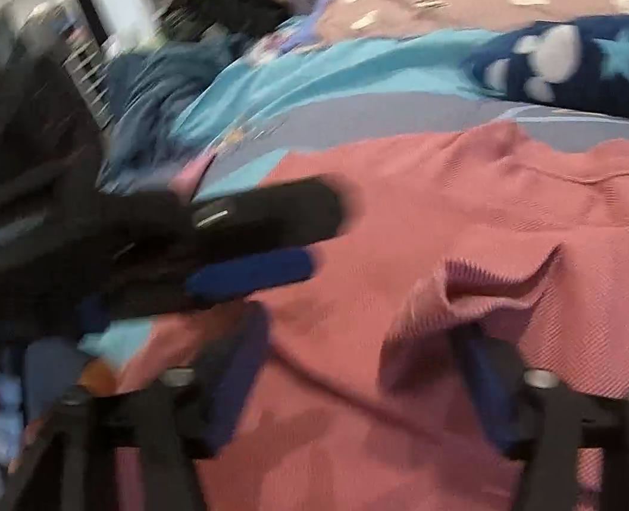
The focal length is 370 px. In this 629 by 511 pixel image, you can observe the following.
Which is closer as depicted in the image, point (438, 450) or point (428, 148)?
point (438, 450)

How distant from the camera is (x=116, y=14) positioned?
2.300m

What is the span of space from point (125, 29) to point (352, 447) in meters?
3.420

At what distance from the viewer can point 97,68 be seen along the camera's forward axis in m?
3.140

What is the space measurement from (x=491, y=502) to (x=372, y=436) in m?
0.052

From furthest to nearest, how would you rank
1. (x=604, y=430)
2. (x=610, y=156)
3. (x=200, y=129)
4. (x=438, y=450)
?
1. (x=200, y=129)
2. (x=610, y=156)
3. (x=438, y=450)
4. (x=604, y=430)

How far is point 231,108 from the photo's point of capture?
27.56 inches

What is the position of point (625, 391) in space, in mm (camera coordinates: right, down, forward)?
(111, 56, 91)

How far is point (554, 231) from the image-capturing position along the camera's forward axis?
5.82 inches

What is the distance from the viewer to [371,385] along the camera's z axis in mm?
141

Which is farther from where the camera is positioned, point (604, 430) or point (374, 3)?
point (374, 3)

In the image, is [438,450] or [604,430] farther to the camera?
[438,450]

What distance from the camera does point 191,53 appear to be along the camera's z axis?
75.8 centimetres

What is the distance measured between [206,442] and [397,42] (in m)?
0.600

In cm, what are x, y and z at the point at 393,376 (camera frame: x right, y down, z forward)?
(2.9, 4.7, 13.2)

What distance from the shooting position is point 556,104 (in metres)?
0.267

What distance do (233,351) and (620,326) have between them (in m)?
0.144

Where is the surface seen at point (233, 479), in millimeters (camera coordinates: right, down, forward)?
(-36, 95, 131)

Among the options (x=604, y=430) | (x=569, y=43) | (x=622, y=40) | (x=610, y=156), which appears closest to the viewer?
(x=604, y=430)

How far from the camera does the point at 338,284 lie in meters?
0.182

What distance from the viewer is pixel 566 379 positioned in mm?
107
